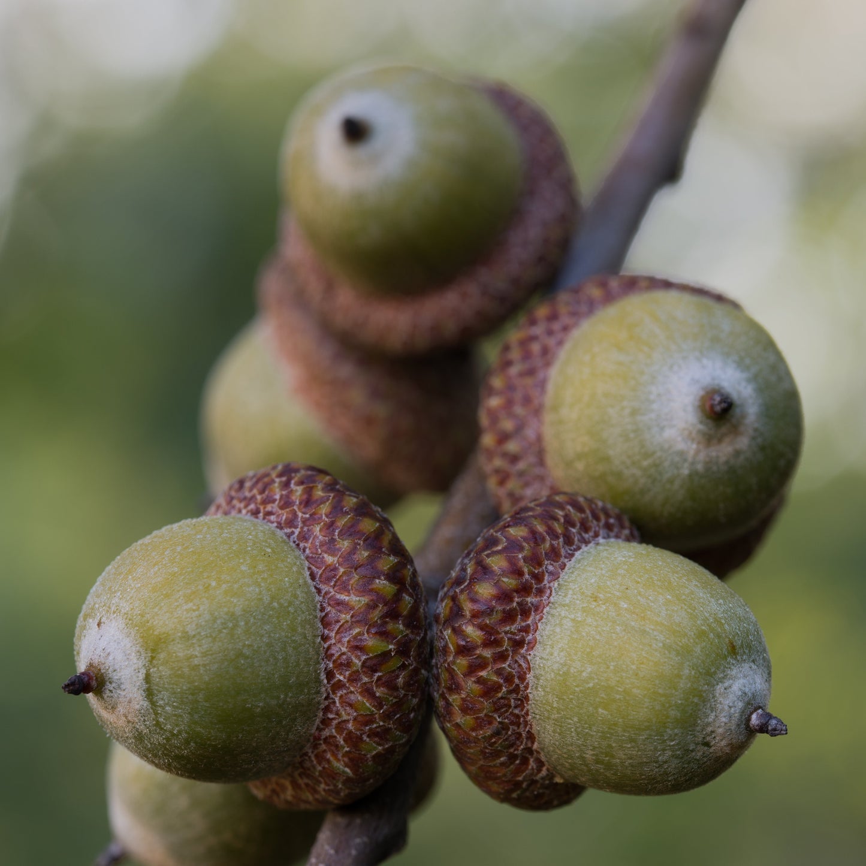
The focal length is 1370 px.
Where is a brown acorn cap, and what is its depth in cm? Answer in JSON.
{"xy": [348, 632], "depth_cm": 7.4}
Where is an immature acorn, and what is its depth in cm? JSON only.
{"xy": [263, 642], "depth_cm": 7.2}
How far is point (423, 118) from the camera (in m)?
0.097
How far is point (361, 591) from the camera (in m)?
0.075
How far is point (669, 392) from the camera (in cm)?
8.1
